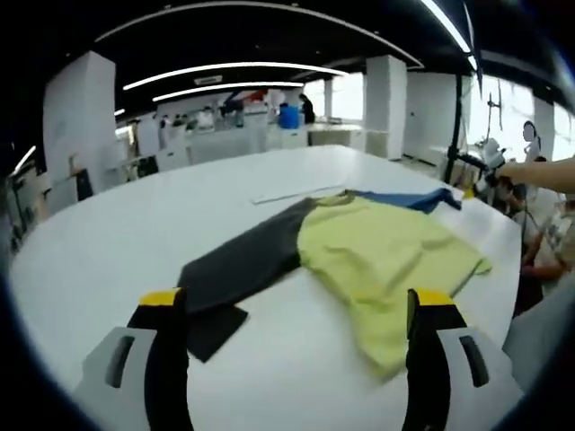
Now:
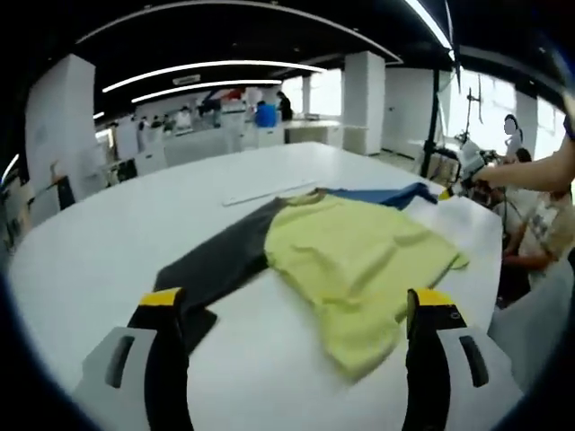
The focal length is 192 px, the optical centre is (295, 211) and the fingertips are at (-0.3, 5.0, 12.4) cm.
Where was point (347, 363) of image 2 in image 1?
[382, 361]
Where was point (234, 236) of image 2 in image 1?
[258, 237]
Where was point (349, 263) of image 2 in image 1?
[381, 264]
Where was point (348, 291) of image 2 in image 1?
[383, 291]
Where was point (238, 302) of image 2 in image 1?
[269, 300]
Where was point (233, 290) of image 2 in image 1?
[263, 288]
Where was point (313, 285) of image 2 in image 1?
[347, 284]
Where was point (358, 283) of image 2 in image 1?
[391, 283]
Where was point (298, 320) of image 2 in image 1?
[331, 319]
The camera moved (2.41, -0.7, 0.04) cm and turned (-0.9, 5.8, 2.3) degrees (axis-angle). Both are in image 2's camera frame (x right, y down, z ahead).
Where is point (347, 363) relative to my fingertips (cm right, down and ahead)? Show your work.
Match in image 1: (382, 361)
Lens distortion: too large to triangulate
Depth by eye ≈ 14.0 cm
Right of the camera ≈ 5.1 cm
Down from the camera ≈ 15.1 cm
Offset = (right, down, depth) - fingertips = (5.1, 15.1, 14.0) - (-0.3, 5.0, 12.4) = (5.4, 10.1, 1.6) cm
Between the fingers? no
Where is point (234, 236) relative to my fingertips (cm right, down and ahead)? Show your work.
Match in image 1: (258, 237)
Lens distortion: too large to triangulate
Depth by eye ≈ 34.1 cm
Right of the camera ≈ -11.4 cm
Down from the camera ≈ 4.7 cm
Offset = (right, down, depth) - fingertips = (-11.4, 4.7, 34.1) - (-0.3, 5.0, 12.4) = (-11.1, -0.3, 21.7) cm
Between the fingers? no
